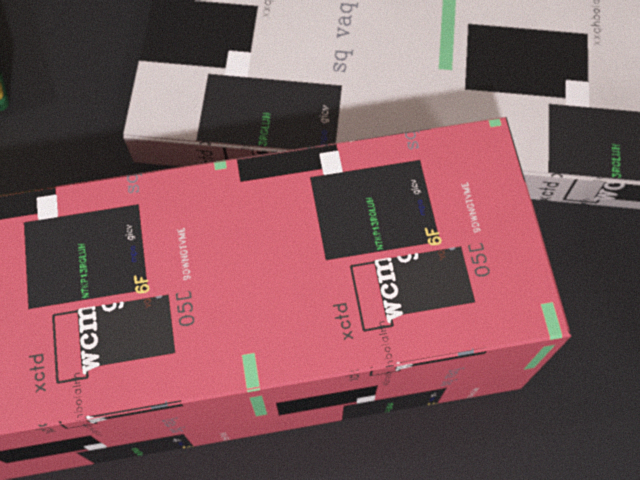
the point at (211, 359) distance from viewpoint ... 24.8 cm.
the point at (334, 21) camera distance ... 35.0 cm.
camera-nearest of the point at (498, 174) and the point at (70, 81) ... The point at (498, 174).
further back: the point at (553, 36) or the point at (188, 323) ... The point at (553, 36).
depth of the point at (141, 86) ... 33.8 cm.
